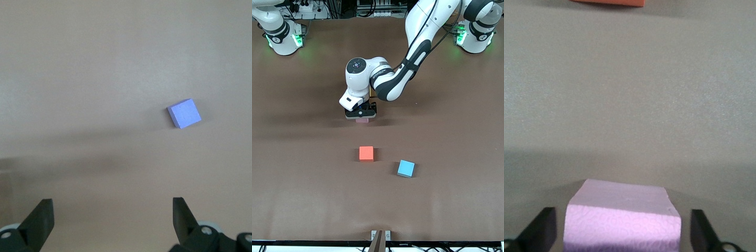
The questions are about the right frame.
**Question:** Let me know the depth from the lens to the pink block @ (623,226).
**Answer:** about 113 millimetres

